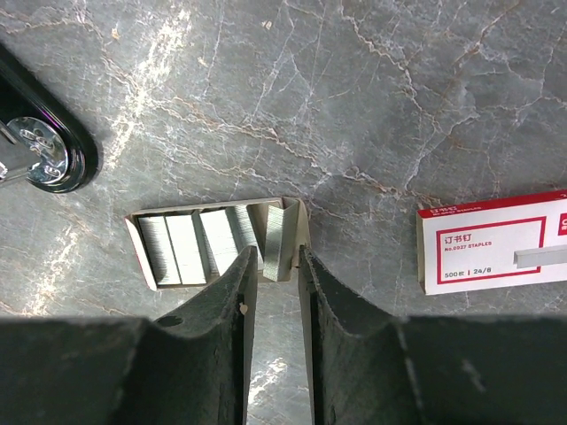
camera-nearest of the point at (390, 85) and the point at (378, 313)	the point at (378, 313)
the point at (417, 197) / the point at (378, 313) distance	84 mm
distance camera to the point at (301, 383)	199 mm
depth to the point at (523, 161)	139 mm
